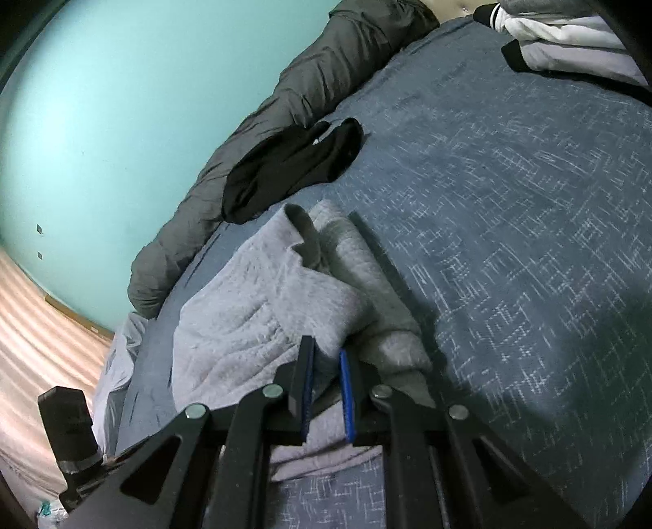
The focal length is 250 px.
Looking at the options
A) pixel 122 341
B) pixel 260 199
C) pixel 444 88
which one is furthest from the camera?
pixel 122 341

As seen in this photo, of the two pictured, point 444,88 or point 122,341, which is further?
point 122,341

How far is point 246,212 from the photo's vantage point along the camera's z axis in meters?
0.567

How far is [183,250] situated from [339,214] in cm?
85.1

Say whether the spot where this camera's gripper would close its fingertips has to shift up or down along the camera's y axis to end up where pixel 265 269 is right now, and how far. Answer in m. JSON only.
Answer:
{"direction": "up", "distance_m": 0.043}

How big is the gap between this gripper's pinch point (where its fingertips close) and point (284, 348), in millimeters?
26

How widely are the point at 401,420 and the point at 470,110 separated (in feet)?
0.938

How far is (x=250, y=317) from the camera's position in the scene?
16.6 cm

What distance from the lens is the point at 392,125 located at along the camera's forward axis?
310 mm

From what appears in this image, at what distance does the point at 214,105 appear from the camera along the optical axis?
2.370ft

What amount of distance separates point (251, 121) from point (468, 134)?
773mm

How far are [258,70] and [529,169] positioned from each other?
3.111 feet

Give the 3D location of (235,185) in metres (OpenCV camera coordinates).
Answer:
(-0.245, -0.255, 0.623)

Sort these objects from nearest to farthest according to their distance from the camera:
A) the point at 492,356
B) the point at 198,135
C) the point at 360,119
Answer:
the point at 492,356 < the point at 360,119 < the point at 198,135

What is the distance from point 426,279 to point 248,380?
12.6 centimetres

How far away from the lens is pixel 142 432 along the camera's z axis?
16.77 inches

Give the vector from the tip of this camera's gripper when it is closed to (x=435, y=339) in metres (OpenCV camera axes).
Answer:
(0.060, -0.002, 0.001)

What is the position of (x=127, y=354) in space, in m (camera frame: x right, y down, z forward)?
(-1.065, 0.404, 1.001)

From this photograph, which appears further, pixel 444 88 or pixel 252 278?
pixel 444 88

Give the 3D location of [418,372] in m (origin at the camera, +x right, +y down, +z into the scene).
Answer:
(0.046, 0.047, 0.114)

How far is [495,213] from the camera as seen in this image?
0.132m

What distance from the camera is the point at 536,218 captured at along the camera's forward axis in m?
0.105

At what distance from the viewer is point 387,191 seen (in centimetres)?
23.4

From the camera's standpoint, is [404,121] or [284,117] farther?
[284,117]

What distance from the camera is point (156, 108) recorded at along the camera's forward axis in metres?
0.659

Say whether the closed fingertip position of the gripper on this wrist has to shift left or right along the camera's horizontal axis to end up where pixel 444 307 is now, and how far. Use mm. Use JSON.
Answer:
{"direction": "right", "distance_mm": 68}

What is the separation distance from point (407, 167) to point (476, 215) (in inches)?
4.46
